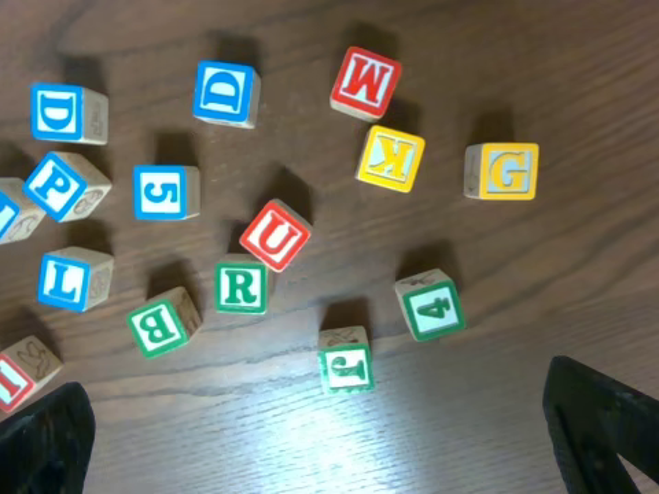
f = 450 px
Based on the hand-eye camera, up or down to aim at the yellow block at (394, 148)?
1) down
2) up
2
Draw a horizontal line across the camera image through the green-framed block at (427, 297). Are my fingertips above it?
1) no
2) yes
1
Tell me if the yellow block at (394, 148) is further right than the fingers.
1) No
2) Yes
2
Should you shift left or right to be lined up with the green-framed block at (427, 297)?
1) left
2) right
2
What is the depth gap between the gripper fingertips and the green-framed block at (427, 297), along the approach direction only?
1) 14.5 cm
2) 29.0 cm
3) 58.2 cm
1
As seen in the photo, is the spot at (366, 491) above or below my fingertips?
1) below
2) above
1
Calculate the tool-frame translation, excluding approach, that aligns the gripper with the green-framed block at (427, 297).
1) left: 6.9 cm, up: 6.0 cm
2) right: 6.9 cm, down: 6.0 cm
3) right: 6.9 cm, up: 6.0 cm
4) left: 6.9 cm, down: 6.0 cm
2
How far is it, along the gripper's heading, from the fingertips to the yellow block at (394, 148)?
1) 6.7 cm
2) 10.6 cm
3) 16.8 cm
3
